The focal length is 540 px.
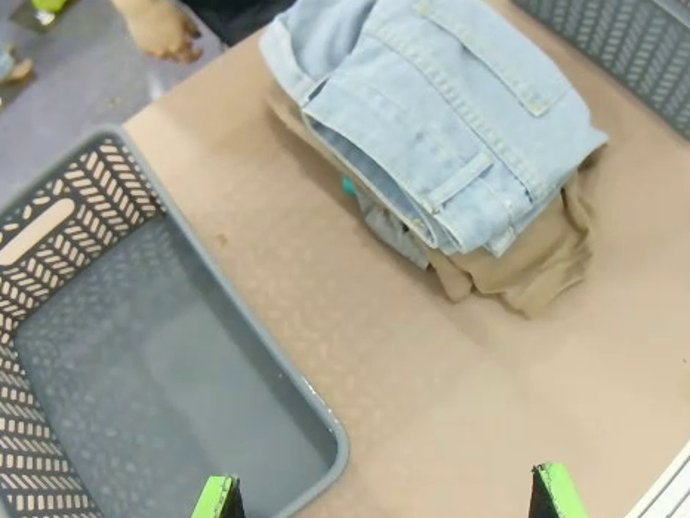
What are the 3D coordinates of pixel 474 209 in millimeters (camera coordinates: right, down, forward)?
(88, -34, 357)

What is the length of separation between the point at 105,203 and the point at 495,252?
1.068ft

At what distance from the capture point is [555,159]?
0.358 metres

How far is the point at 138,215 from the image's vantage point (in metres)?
0.465

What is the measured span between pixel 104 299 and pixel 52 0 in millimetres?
2039

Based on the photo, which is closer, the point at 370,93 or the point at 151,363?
the point at 370,93

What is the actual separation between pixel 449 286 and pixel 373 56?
0.190 metres

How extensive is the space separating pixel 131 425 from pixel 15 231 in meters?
0.185

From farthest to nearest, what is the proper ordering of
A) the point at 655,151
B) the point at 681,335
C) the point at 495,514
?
the point at 655,151 → the point at 681,335 → the point at 495,514

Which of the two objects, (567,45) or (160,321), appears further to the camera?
(567,45)

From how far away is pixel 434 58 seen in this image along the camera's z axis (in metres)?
0.380

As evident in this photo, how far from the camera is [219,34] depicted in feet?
2.445

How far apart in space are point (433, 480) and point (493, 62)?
319 millimetres

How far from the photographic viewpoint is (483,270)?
1.396 ft

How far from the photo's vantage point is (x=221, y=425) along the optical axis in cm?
40.6

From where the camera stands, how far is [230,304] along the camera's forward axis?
1.454 ft

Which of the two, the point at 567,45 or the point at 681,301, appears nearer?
the point at 681,301

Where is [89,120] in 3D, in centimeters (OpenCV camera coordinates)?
(-87.3, -47.6, 166.0)

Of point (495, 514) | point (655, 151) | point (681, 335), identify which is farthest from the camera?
point (655, 151)

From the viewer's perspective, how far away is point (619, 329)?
410mm

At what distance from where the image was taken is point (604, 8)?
0.445 meters

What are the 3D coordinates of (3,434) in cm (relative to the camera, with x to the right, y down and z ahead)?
(-25.7, 12.9, 33.2)

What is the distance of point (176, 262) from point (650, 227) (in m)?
0.432
